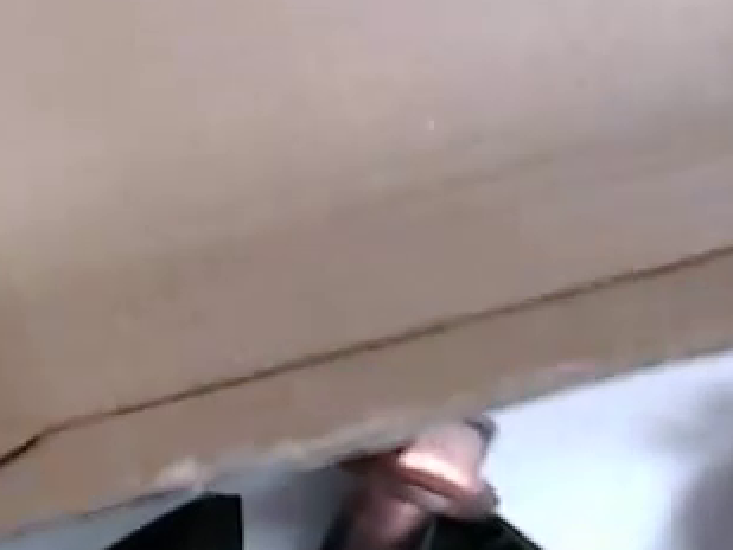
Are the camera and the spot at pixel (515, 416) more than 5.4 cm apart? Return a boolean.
True
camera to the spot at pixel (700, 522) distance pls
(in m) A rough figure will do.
About 0.12 m from the camera.
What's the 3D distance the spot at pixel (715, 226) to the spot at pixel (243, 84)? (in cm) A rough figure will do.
The distance is about 5 cm.
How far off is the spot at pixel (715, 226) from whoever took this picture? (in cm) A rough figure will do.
It's roughly 12 cm from the lens.
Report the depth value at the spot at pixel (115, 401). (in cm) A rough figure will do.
The depth is 12 cm.
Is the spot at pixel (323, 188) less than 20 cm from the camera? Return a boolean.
True
